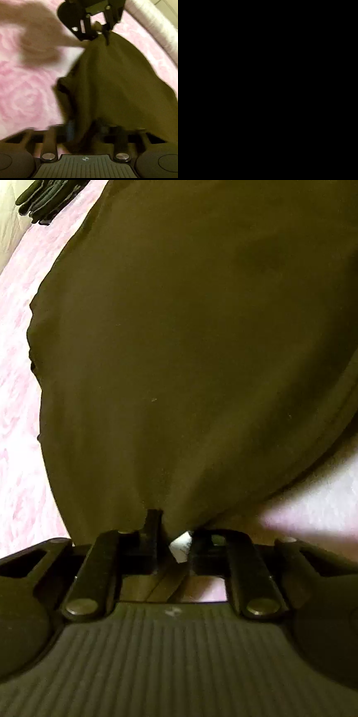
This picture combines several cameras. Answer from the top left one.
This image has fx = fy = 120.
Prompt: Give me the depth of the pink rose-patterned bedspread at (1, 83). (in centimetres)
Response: 14.3 cm

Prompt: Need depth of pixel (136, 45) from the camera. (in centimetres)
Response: 37.1 cm

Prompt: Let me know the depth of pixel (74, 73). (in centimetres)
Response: 19.1 cm

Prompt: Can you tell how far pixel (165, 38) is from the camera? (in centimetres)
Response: 52.5 cm

